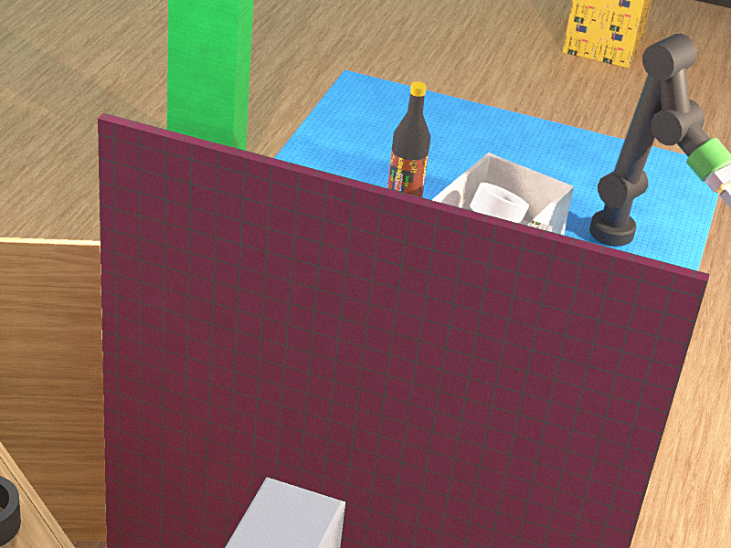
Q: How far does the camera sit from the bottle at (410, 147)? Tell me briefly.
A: The camera sees the bottle at (410, 147) at a depth of 285 cm.
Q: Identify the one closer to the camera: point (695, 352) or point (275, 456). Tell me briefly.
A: Of the two, point (695, 352) and point (275, 456), the one nearest the camera is point (275, 456).
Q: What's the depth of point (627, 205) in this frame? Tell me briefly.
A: The depth of point (627, 205) is 292 cm.
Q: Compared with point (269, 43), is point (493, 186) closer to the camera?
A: yes
